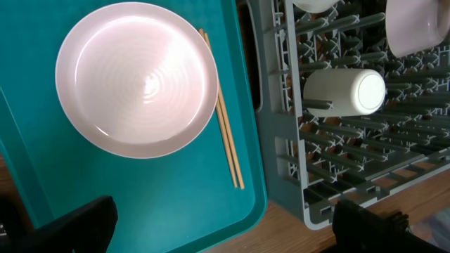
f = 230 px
shift to point the jaws at the white plate at [136, 74] (cm; count left and down as positive): +11.2, -0.6
range to the wooden chopstick at [223, 121] (cm): 34.0
